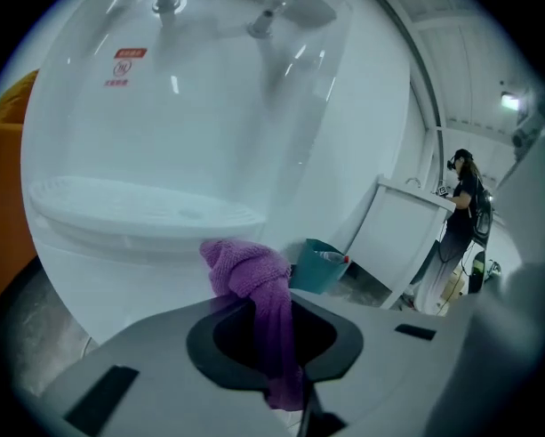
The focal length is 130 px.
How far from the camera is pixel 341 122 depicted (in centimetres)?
52.6

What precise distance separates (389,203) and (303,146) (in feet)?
2.38

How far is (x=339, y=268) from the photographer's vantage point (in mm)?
516

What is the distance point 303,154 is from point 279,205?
234mm

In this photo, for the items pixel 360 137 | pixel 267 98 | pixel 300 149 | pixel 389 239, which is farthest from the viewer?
pixel 389 239

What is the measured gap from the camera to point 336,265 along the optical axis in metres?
0.51

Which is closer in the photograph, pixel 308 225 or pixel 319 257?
pixel 319 257

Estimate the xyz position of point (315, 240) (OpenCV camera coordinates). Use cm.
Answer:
(23.7, 12.3, 72.1)

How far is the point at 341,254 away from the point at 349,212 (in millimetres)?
307

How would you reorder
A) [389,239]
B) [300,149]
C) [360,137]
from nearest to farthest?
[300,149] < [360,137] < [389,239]

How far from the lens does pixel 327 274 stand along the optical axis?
53.0cm

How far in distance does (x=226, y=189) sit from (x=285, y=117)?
344 millimetres

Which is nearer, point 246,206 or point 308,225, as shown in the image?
point 246,206

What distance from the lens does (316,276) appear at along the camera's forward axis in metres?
0.55

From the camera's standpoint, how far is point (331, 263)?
0.51 meters

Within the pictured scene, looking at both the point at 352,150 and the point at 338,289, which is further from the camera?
the point at 338,289

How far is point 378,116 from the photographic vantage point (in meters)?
0.60

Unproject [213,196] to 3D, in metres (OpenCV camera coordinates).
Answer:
(-0.203, -0.078, 0.438)

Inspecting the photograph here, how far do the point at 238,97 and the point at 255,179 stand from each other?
28.4 centimetres

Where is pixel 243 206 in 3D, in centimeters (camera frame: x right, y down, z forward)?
(-11.1, -4.7, 49.7)

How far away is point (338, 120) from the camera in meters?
0.52

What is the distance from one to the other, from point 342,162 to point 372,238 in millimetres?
570

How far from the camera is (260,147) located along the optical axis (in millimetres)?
438
